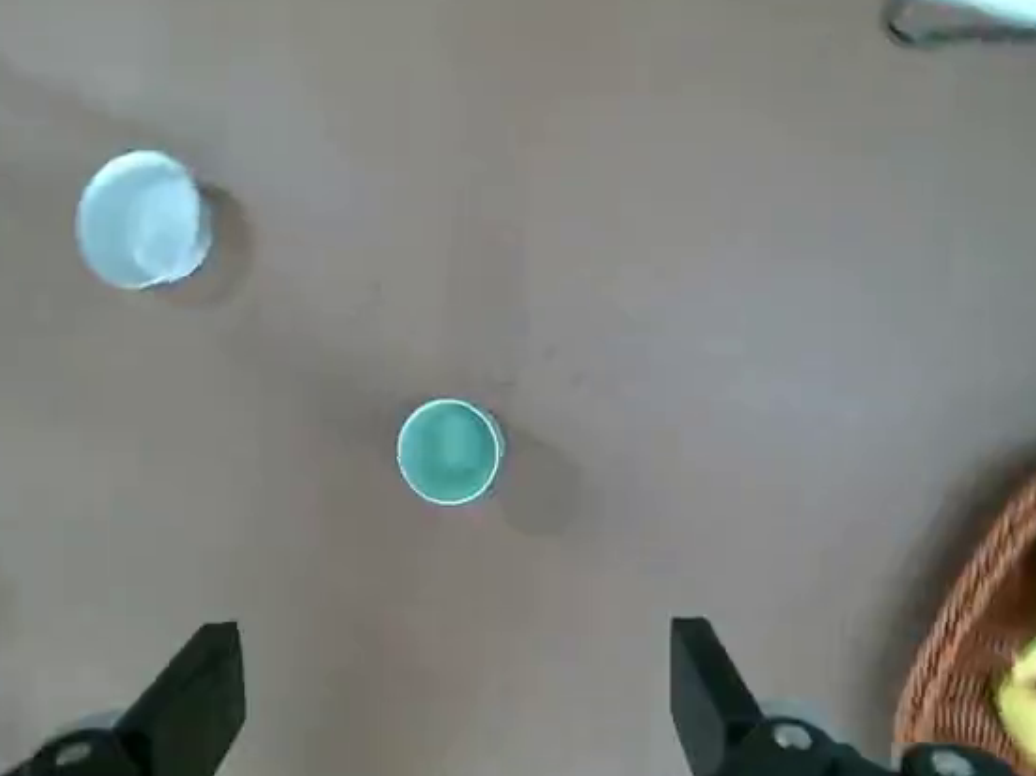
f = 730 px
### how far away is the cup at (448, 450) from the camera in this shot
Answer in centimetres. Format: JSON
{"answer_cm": 59.9}

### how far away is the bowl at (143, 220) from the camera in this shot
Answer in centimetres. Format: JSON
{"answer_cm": 66.9}

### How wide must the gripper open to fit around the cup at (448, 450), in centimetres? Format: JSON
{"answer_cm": 8.3}

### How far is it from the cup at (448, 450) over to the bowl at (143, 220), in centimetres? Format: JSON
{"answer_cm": 35.9}

